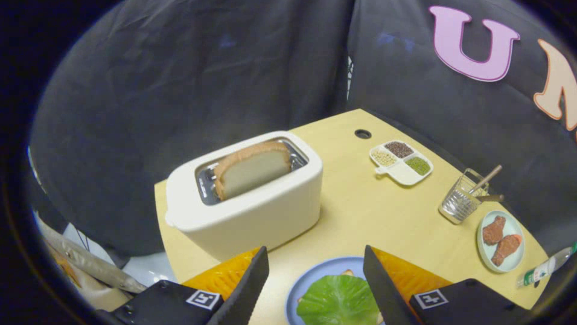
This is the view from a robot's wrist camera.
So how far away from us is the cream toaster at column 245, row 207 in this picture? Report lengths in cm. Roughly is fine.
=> Approximately 21 cm.
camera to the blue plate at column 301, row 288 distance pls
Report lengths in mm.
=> Approximately 245 mm.
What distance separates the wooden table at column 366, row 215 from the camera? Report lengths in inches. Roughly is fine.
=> Approximately 15 in.
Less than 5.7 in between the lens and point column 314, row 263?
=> Nope.
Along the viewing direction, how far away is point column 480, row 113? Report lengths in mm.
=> Approximately 359 mm.
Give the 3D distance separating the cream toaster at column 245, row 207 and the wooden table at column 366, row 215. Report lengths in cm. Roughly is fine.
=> Approximately 27 cm.
